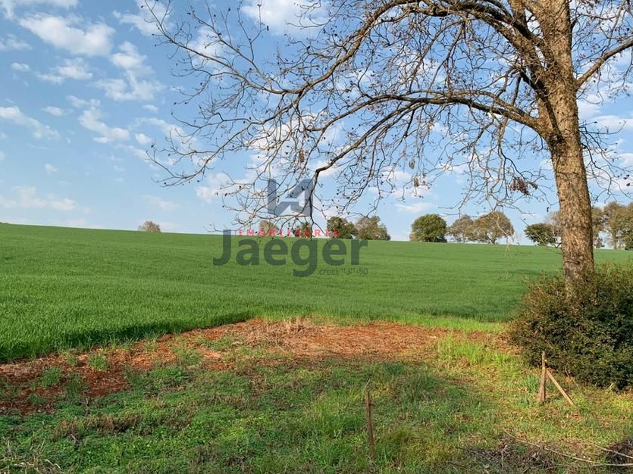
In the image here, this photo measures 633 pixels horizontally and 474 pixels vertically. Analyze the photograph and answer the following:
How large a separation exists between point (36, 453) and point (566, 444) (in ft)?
15.2

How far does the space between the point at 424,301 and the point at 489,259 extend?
27.2m

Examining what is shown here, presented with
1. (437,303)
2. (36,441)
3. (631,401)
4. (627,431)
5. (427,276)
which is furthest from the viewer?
(427,276)

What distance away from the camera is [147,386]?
5.70 m

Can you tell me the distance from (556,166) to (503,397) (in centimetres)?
402

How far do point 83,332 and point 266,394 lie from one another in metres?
4.03

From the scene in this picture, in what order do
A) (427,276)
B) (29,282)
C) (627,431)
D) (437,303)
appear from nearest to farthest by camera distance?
1. (627,431)
2. (29,282)
3. (437,303)
4. (427,276)

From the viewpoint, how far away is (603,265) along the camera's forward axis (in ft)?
25.4

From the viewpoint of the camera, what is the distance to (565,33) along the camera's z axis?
800cm

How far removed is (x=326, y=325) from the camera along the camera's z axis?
10.4 meters

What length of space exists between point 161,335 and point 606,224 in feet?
187

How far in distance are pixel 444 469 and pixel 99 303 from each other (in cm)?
875

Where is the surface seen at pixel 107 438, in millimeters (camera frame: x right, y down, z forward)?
(-1806, 1742, 4029)

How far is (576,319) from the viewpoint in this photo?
7.07 m

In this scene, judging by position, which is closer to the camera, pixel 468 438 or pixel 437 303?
pixel 468 438

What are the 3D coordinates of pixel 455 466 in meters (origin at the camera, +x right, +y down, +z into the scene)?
(1.11, 1.84, 3.90)

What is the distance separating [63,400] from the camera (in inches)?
198

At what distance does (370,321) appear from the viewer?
1139cm

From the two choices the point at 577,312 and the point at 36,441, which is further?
the point at 577,312

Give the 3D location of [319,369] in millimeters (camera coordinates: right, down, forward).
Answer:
(36, 1921, 6942)

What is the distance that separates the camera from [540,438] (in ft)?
15.6

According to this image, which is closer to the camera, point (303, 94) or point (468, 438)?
point (468, 438)

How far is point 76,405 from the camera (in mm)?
4924
